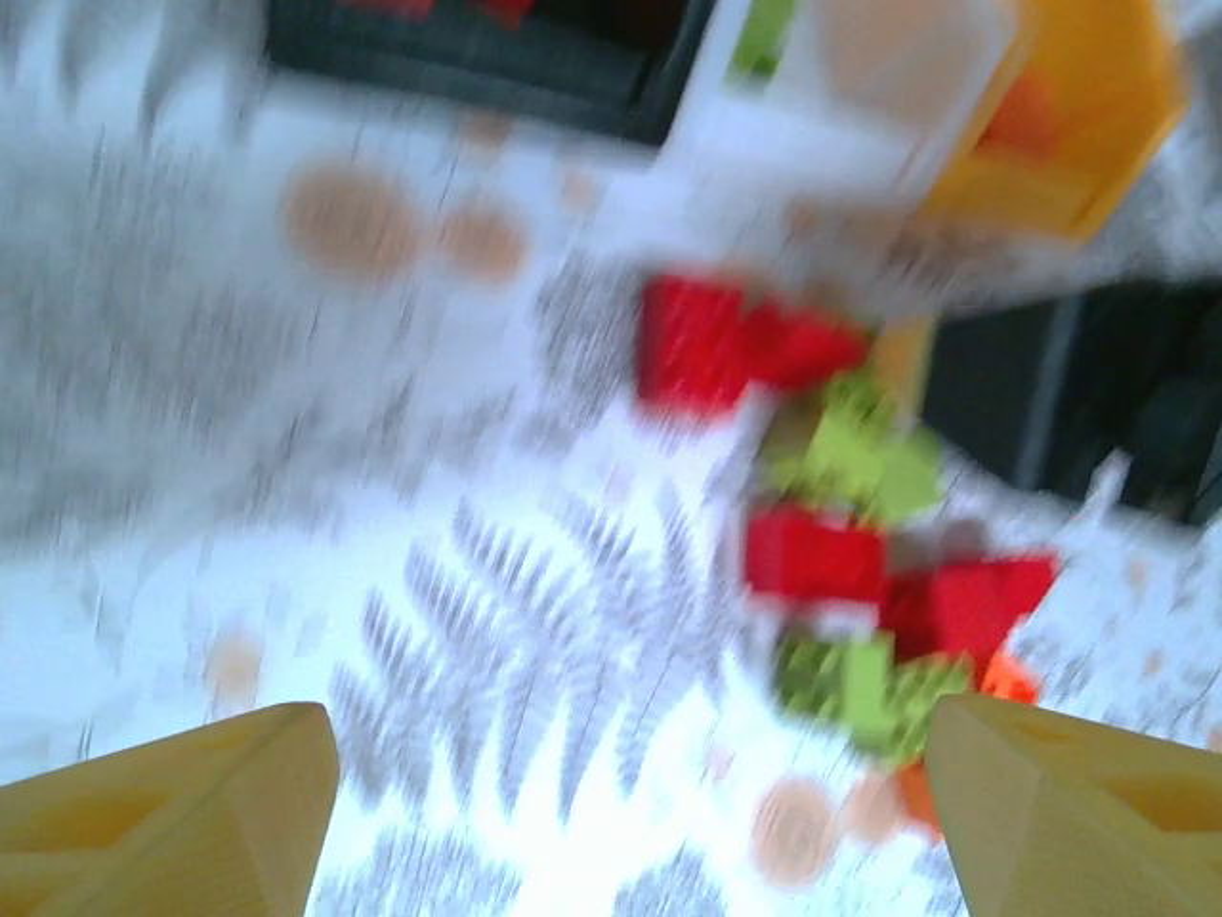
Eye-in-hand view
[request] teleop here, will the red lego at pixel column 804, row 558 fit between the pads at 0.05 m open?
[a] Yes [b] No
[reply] a
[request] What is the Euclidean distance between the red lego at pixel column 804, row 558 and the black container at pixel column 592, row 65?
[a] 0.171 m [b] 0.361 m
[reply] a
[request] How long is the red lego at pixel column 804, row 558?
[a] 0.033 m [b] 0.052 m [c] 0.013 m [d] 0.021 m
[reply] b
